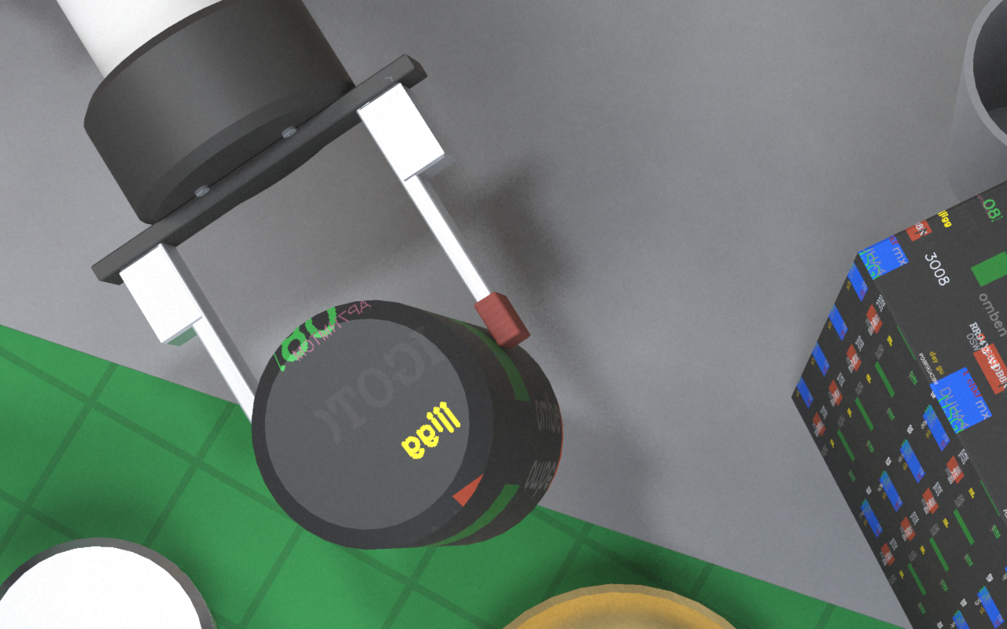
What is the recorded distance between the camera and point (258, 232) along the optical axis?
1.11 meters

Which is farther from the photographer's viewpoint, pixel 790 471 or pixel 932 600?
pixel 790 471

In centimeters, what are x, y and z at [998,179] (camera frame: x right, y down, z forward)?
(17.4, -4.7, 104.6)

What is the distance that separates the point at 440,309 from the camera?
1.10 metres

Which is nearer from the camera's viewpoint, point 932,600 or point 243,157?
point 243,157

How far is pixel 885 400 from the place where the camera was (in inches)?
37.44

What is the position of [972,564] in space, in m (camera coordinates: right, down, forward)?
(0.148, 0.079, 0.939)

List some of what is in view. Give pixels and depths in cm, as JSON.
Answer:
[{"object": "jar", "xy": [403, 428], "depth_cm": 87.5}]

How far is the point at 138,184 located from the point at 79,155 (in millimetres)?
184

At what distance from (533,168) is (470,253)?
17.7 cm

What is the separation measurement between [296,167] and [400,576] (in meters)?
0.17

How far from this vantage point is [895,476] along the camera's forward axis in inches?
38.88

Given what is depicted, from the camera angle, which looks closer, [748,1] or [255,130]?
[255,130]

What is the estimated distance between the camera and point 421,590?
1079 mm

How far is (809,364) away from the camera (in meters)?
1.04

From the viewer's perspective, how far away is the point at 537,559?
42.60 inches

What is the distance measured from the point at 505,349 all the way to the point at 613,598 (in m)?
0.15

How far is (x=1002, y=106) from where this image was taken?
1118mm
